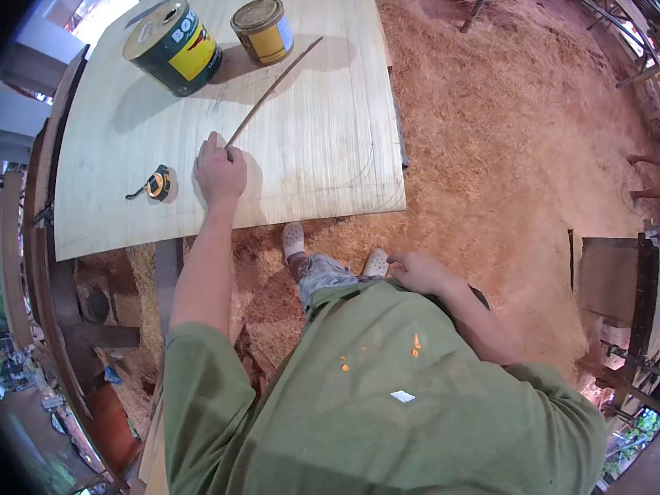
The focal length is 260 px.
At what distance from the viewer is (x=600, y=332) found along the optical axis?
88.9 cm

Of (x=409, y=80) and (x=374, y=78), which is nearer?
(x=374, y=78)

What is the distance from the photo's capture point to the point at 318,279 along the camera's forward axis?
68.1cm

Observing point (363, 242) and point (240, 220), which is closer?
point (240, 220)

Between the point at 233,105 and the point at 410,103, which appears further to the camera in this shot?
the point at 410,103

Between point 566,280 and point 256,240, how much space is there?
1.87m

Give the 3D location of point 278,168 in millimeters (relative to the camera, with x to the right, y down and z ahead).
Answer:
(-98, -147, 473)

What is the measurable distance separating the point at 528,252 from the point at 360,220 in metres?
0.98

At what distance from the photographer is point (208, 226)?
0.39 metres

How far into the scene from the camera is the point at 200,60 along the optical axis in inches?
16.29

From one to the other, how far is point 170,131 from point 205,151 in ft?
0.56

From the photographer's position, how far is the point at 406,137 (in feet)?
4.24

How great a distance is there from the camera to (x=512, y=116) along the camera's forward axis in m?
1.18

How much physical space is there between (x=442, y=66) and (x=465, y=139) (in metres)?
0.53

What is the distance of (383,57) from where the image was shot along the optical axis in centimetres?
44.2

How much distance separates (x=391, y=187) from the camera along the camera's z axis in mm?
456

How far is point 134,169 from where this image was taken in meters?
0.50

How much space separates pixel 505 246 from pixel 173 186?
4.885 ft

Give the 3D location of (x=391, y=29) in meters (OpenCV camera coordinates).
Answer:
(0.339, -1.412, 1.235)

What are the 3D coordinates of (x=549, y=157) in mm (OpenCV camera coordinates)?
(1343, -577, 1136)

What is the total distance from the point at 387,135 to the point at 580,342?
1692 millimetres
